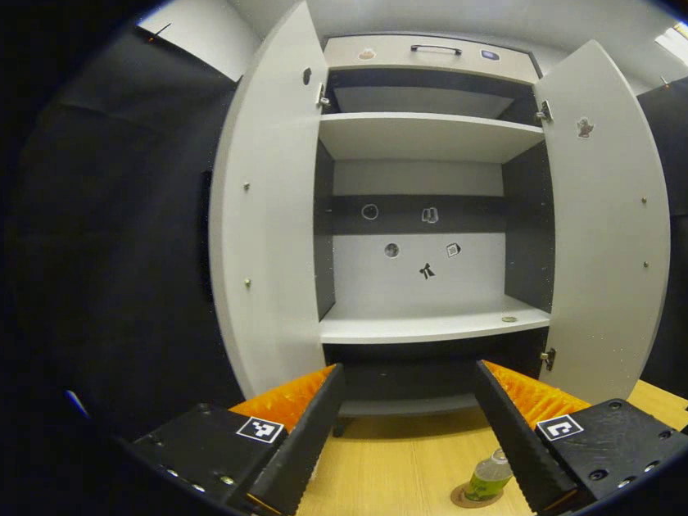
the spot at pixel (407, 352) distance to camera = 0.678 m
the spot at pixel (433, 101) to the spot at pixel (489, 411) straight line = 0.705 m
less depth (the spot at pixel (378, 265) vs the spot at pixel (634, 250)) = the spot at pixel (634, 250)
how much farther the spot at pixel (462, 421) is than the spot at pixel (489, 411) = 0.400 m
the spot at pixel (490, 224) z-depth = 0.629 m
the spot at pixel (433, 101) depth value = 0.532 m
